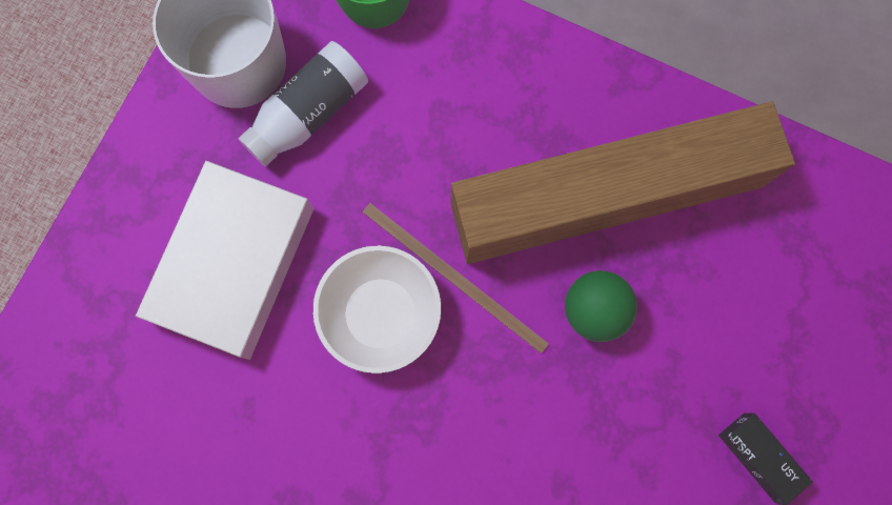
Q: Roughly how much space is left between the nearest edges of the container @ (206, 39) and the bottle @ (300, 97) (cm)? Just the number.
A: 1
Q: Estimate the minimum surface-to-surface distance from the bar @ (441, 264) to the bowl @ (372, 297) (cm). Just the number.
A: 2
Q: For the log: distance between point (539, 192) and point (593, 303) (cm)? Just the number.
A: 9
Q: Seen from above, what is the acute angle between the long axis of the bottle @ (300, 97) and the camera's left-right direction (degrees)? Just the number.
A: 45
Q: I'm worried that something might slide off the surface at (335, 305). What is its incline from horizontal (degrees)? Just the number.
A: 57
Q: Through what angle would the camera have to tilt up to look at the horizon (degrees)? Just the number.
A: 79
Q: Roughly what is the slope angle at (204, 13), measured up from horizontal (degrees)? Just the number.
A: 86
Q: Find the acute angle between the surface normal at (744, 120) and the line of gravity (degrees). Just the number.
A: 0
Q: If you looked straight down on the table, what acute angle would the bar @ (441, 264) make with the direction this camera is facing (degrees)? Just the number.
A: 52
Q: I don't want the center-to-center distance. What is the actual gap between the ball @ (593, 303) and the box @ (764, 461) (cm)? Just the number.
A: 10
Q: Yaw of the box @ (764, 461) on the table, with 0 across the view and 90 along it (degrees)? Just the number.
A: 52
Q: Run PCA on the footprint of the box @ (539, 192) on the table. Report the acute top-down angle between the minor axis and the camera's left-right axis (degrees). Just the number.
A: 75
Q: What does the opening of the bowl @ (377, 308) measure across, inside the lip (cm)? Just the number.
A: 9
